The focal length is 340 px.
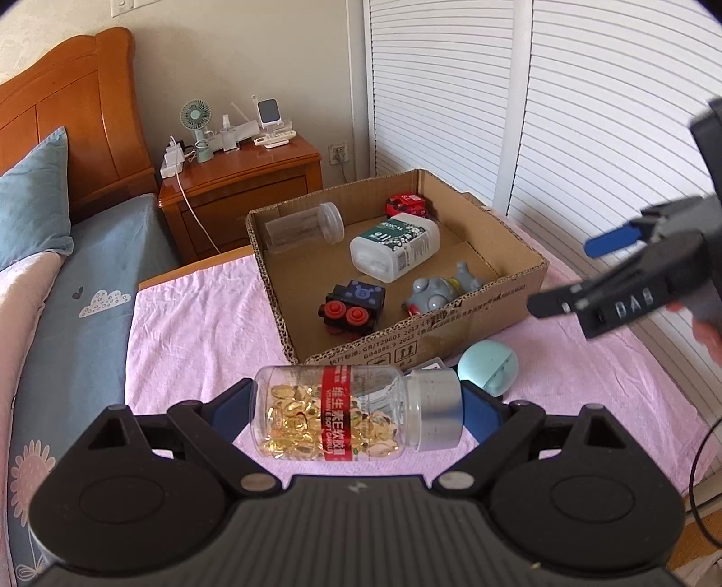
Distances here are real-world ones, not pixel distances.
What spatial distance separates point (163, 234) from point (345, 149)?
2.777 feet

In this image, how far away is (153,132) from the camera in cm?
90.7

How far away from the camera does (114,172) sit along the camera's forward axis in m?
0.80

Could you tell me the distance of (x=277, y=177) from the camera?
2.935 feet

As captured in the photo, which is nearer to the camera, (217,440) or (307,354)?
(217,440)

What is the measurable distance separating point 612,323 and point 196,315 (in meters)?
0.40

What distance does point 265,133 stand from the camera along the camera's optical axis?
992 mm

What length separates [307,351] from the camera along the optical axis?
12.21 inches

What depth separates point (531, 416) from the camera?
8.3cm

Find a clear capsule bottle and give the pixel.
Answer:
[333,413]

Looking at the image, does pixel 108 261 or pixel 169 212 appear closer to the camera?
pixel 108 261

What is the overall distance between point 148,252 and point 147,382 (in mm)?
498

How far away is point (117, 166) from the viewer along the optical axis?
0.80 meters

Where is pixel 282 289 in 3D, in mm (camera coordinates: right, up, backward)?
(-85, 16, -377)

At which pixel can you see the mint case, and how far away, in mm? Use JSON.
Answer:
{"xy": [489, 365], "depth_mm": 268}

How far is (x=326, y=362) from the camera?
0.23m

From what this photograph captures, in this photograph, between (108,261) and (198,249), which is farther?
(198,249)

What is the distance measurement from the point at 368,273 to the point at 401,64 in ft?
3.02

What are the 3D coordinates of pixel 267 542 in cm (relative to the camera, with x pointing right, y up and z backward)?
(-1.4, -3.8, -4.3)

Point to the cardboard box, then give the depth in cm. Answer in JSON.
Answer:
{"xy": [406, 344], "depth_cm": 26.2}
